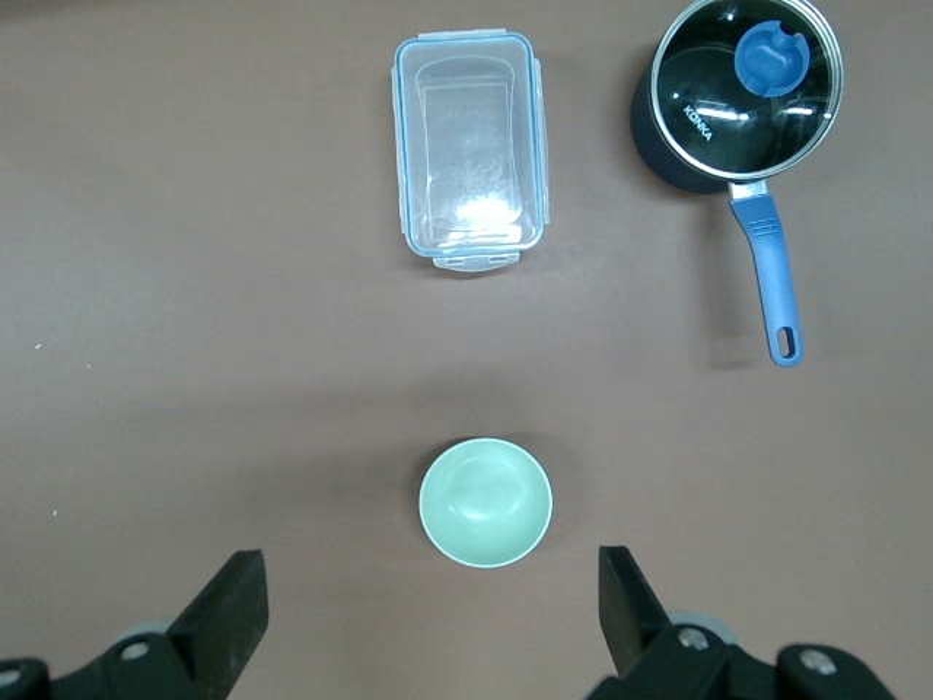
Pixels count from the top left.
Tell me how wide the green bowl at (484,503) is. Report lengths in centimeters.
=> 13.7cm
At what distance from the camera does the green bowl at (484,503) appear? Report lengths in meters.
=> 0.614m
